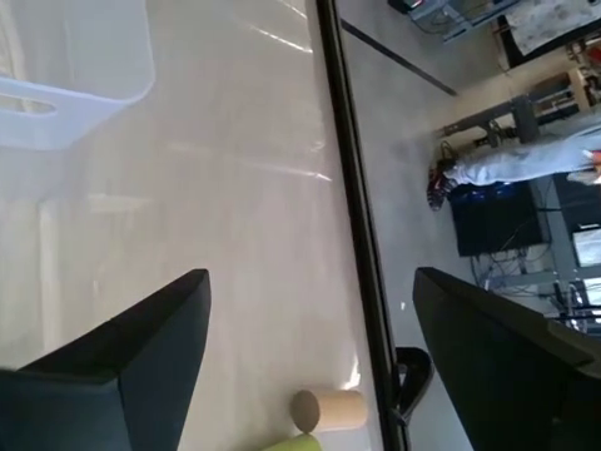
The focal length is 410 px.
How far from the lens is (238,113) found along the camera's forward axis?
0.35 meters

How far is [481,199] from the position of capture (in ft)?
8.92

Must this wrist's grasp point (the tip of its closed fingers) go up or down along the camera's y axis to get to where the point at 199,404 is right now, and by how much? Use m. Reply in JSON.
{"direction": "down", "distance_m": 0.100}

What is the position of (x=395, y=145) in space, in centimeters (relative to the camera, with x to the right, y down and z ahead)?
(53.5, -45.6, 238.1)

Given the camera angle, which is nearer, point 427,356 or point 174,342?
point 174,342

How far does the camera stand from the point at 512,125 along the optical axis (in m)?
2.87

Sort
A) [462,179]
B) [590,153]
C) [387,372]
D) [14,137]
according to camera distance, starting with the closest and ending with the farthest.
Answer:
[14,137], [387,372], [590,153], [462,179]

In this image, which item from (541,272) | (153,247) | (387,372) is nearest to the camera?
(153,247)

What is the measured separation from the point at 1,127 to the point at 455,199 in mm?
2854

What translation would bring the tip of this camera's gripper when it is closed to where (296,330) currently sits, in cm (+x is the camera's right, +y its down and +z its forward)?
(-0.7, 6.9, 23.3)

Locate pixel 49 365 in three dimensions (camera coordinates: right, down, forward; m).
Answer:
(-0.038, 0.021, 0.058)

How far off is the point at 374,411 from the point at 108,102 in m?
0.35

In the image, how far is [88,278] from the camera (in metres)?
0.23

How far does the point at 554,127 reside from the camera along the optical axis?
2325mm

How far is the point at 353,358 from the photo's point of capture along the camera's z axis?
388 millimetres

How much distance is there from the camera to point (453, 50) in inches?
140.91

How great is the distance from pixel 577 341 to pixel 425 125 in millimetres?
2891

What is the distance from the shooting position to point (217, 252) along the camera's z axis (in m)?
0.30

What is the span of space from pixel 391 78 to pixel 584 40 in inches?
114.16

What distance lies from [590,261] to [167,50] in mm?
3057

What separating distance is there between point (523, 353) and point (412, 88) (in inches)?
115.21

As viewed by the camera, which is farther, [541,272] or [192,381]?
[541,272]

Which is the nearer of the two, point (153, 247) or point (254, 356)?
point (153, 247)

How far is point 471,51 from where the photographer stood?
13.064ft

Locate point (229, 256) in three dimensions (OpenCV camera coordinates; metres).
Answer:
(-0.055, 0.024, 0.311)

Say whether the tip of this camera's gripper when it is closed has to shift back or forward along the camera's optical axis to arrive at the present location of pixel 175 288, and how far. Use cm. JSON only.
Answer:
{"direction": "back", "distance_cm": 2.0}

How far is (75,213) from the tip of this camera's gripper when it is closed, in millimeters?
186
